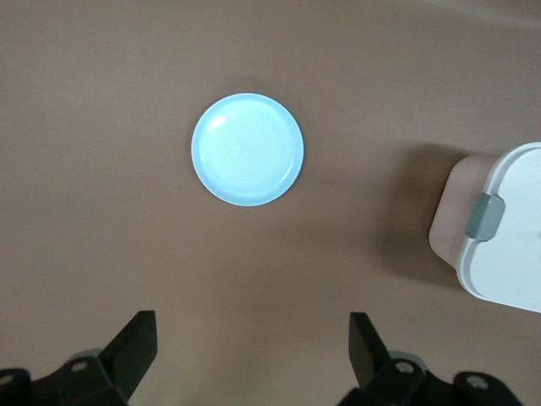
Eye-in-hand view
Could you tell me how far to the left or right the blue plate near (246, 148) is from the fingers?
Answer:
3.6 centimetres to the left
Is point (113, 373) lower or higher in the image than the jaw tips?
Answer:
lower
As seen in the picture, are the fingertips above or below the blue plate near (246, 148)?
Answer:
below
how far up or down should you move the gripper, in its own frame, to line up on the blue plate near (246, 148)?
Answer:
12.6 centimetres up
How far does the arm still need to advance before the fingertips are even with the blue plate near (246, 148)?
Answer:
40.6 centimetres
